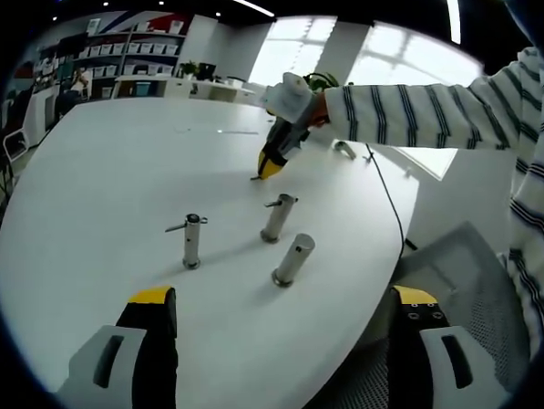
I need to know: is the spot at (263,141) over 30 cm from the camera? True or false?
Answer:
true
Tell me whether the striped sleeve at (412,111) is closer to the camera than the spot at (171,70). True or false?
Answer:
true
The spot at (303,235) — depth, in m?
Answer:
The spot at (303,235) sits about 0.178 m away.
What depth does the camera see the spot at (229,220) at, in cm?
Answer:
Roughly 25.7 cm from the viewpoint.
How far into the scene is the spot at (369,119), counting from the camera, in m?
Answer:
It's roughly 0.256 m from the lens.
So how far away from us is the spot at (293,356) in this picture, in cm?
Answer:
It's about 13.5 cm away.
